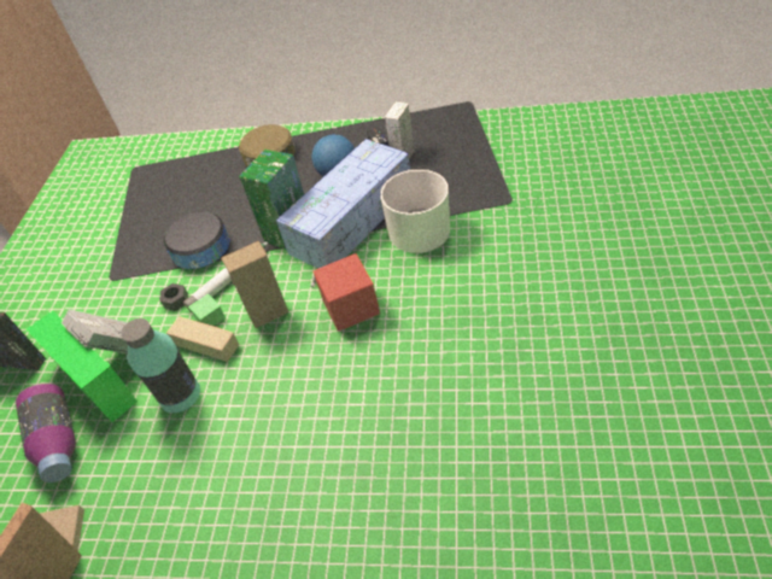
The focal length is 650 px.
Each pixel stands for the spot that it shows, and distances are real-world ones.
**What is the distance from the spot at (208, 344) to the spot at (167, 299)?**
11.3 cm

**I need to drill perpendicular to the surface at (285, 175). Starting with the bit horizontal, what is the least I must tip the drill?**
1°

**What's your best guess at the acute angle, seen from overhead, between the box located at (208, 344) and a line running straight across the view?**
24°

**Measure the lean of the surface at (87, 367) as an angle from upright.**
90°

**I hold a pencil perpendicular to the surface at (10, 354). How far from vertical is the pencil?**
90°

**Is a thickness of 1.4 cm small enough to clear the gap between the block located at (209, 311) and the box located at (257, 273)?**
yes

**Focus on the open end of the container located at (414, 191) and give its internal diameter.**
8.4 cm

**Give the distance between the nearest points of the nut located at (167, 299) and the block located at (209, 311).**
3.1 cm

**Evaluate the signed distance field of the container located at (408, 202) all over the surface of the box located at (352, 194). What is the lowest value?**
1.5 cm

